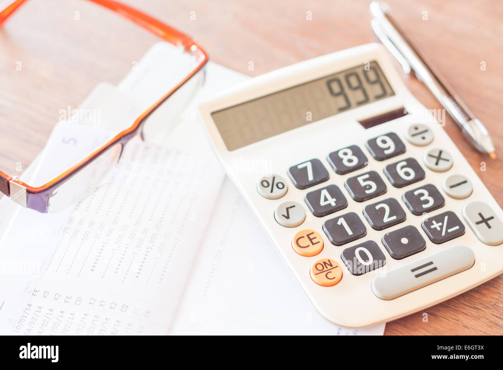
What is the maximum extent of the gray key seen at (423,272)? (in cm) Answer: 5 cm.
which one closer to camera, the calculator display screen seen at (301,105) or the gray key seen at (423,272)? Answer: The nearer one is the gray key.
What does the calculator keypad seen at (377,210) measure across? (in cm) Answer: roughly 10 cm
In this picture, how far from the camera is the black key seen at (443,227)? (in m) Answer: Around 0.32 m.
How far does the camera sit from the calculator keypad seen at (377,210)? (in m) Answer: Close to 0.32 m.
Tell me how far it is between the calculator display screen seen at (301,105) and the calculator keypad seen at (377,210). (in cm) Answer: Looks like 7 cm.
